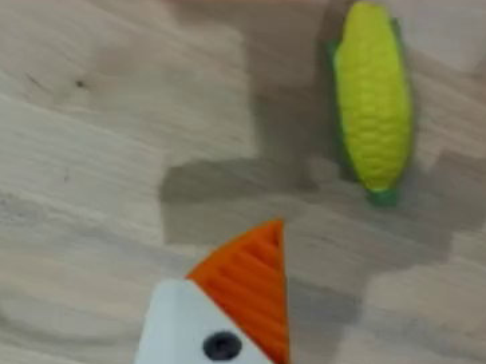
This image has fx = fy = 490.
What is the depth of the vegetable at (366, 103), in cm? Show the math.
Physical span ≈ 3.5 cm
Opposite edges: (336, 107), (412, 99)
Apparent span = √((412 − 336)² + (107 − 99)²) = 76 px
Distance from the camera = focal length × physical span ÷ apparent span = 490 × 3.5 ÷ 76 = 22.6 cm
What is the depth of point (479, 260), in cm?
28.9
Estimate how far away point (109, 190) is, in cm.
24.3
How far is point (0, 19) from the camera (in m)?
0.215
